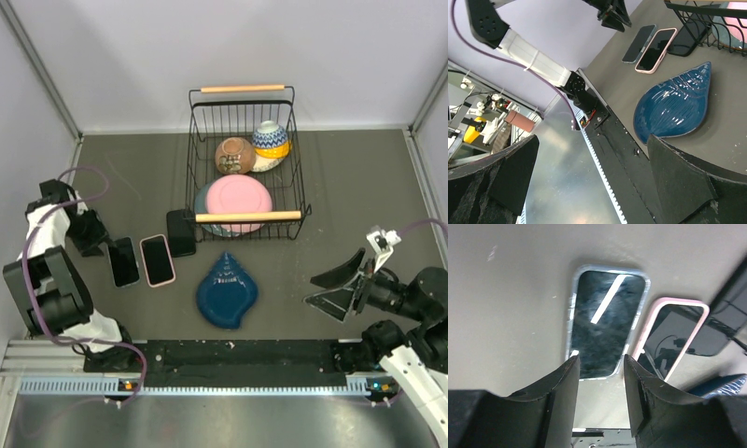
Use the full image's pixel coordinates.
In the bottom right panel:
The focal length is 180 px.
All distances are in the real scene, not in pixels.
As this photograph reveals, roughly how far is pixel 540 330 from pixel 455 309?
2.99 inches

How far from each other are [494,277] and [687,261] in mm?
185

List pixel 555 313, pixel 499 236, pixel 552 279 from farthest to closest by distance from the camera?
1. pixel 555 313
2. pixel 552 279
3. pixel 499 236

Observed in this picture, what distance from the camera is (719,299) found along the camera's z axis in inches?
8.85

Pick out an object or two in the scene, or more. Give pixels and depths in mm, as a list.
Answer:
- bare black phone (723, 329): 254 mm
- pink phone case (672, 338): 237 mm

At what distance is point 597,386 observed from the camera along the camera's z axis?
279mm

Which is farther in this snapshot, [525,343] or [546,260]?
[525,343]

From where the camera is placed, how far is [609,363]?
24.0cm

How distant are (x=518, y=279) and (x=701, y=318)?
0.212 m

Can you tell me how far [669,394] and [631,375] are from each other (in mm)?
32

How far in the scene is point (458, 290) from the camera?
0.151 meters

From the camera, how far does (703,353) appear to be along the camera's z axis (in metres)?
0.277

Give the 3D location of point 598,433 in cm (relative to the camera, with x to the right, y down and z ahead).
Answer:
(-0.2, 20.1, 37.5)

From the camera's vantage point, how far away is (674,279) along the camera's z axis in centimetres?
19.6

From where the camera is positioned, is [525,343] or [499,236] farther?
[525,343]

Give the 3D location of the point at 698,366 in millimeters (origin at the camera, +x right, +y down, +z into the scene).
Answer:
(172, 54, 316)

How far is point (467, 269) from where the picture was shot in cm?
14.4

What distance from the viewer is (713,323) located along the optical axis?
0.241 meters
